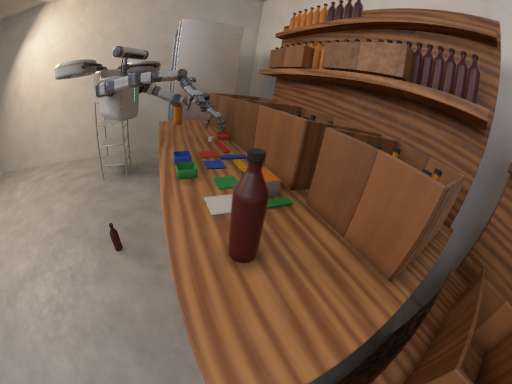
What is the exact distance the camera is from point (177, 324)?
93.0 centimetres

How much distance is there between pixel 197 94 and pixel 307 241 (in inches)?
35.45

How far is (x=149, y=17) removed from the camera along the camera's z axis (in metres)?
2.022

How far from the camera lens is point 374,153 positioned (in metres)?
0.439

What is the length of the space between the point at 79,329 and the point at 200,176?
120.8cm

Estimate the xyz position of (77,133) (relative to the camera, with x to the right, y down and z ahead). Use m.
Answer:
(-3.025, -0.991, 2.385)

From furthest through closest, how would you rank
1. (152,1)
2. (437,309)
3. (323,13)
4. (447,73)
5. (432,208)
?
(152,1) > (323,13) > (447,73) > (437,309) > (432,208)

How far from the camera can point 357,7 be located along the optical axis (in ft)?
2.801

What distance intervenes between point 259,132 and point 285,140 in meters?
0.224

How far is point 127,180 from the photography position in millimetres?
2235

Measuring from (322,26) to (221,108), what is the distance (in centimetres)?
103.4

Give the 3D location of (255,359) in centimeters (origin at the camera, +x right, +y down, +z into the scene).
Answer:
(-0.1, 27.0, 24.8)

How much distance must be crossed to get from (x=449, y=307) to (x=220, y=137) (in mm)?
1548

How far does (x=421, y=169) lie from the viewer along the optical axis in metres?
0.709

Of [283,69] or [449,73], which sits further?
[283,69]

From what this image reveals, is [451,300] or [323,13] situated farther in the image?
[323,13]

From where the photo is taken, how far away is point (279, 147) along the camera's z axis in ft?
2.690

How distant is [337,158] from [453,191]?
0.368m

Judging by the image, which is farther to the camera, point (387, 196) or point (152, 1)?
point (152, 1)

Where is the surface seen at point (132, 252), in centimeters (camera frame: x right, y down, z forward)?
(-95.6, 46.8, 131.8)

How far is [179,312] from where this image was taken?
1003 mm

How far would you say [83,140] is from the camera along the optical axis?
2498 millimetres

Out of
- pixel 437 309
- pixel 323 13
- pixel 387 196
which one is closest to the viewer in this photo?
pixel 387 196
